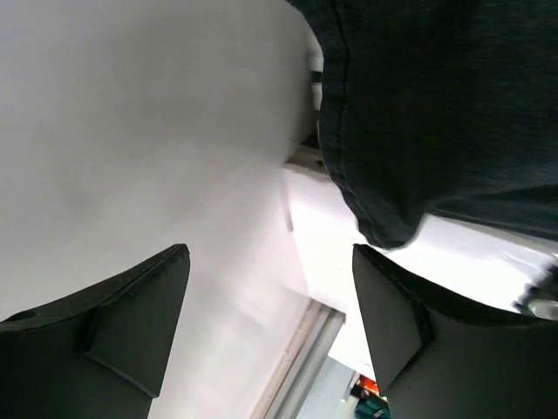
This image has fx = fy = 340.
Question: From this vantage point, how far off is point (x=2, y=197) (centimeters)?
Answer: Point (x=2, y=197) sits about 12.2 centimeters away.

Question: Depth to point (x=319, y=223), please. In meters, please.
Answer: I'd estimate 0.308 meters.

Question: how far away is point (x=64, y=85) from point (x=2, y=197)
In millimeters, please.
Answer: Just about 47 millimeters.

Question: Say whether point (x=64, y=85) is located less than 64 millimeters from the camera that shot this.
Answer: No.

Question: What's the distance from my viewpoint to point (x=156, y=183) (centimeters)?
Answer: 18.1 centimeters.

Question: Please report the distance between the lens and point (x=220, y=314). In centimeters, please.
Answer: About 29.3 centimeters.

